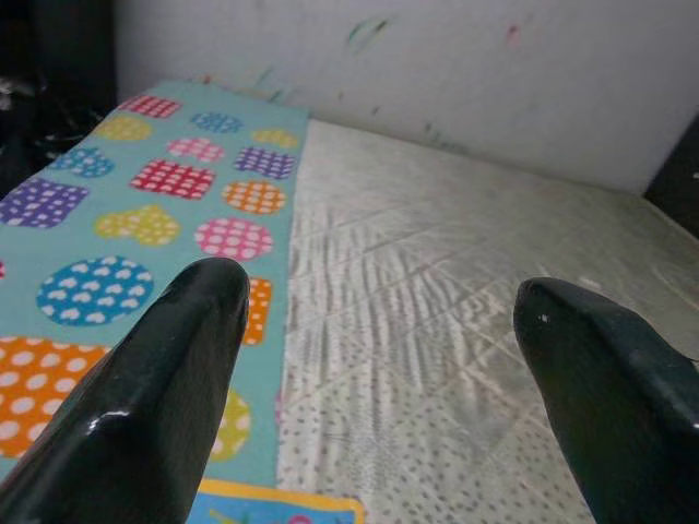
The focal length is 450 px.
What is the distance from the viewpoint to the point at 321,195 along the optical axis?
3.180ft

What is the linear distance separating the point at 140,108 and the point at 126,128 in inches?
5.17

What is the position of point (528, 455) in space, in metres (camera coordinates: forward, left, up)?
(0.547, -0.213, -0.237)

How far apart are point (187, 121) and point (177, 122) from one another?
25 millimetres

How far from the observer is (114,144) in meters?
0.905

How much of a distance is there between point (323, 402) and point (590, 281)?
2.356 ft

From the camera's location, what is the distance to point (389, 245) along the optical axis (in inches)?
34.44

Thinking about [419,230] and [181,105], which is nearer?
[419,230]

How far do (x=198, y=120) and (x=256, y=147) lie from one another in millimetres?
177

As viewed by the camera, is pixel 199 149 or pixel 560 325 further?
pixel 199 149

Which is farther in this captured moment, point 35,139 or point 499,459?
point 35,139

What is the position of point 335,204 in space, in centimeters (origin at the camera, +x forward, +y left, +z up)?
(95.3, 4.1, 12.6)

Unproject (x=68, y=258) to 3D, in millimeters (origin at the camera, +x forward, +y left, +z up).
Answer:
(619, 402, 8)

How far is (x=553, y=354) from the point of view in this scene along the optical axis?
0.086m

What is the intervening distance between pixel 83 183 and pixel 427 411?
2.246 feet

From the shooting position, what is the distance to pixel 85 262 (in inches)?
24.39

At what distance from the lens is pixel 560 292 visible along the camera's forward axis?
89 mm

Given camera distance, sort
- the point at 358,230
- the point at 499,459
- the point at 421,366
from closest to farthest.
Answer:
the point at 499,459, the point at 421,366, the point at 358,230

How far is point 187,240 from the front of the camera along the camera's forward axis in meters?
0.720

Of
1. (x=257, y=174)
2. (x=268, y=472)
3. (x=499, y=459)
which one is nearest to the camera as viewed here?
(x=268, y=472)

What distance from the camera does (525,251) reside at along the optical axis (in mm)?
1009

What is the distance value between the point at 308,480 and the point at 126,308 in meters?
0.321

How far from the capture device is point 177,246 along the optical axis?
2.300 feet
